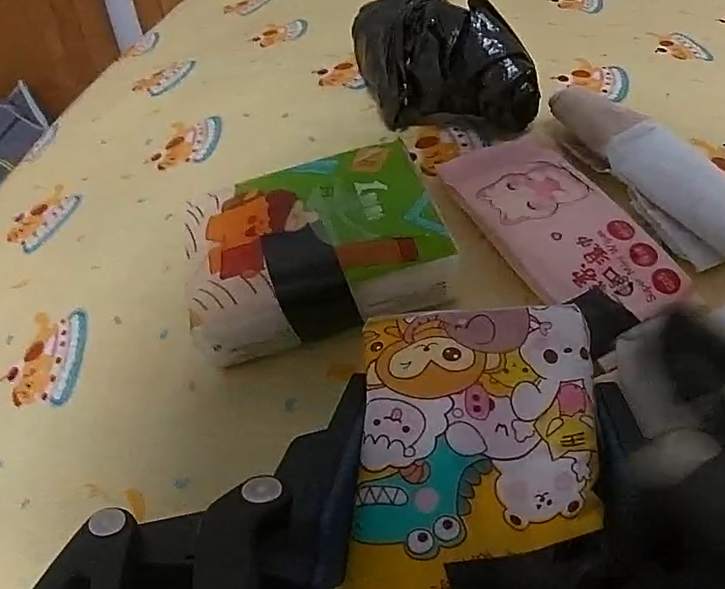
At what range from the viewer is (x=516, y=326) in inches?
4.41

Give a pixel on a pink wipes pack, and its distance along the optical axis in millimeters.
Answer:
[563, 227], 148 millimeters

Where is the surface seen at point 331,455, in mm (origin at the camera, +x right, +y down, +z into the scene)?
(-6, 28, 93)

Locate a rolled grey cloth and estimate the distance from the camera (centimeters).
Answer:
(667, 183), 15.0 centimeters

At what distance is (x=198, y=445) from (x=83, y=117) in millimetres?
228

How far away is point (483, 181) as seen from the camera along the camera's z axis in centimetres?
16.9

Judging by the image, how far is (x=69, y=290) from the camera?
17.9 centimetres

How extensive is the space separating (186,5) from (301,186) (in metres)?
0.324

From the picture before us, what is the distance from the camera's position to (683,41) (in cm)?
24.2

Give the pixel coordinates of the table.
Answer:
[39,340]

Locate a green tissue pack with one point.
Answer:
[336, 244]

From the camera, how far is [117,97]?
0.909ft

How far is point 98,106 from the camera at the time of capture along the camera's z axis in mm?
275

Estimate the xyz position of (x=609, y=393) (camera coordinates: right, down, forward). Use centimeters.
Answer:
(4.9, 2.1, 9.9)

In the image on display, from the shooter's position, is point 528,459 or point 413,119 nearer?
point 528,459

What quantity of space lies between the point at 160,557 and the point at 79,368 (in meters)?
0.101

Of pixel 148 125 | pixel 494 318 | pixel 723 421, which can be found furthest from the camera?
pixel 148 125

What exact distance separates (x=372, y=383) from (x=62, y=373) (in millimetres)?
111

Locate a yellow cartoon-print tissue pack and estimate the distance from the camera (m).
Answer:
(480, 462), 0.094 m

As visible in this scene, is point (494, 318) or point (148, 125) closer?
point (494, 318)

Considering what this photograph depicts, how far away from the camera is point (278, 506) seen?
3.12 inches

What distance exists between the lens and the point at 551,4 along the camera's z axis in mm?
288
